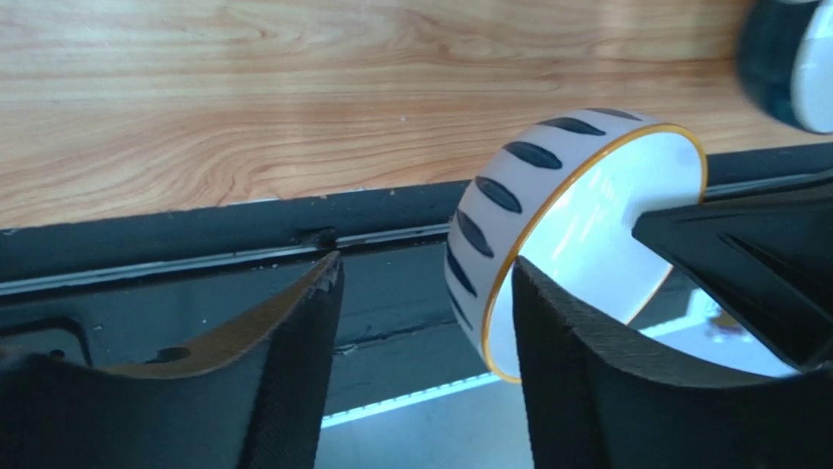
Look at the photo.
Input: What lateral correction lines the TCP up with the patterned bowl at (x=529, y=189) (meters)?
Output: right: 0.032 meters
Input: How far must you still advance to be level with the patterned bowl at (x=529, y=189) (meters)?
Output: 0.019 meters
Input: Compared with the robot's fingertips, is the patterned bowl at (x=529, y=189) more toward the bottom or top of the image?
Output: top
